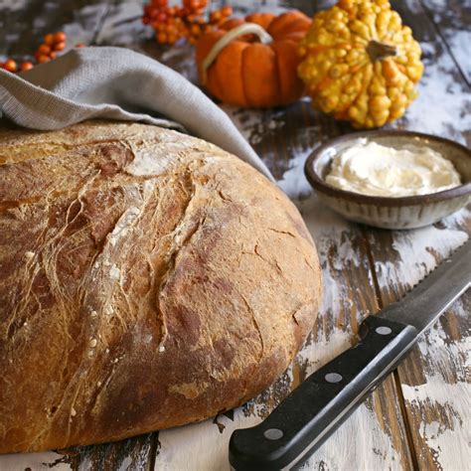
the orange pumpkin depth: 79.9 centimeters
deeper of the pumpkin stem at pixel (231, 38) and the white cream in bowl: the pumpkin stem
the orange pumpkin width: 8.2 centimeters
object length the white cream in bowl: 7.1 centimeters
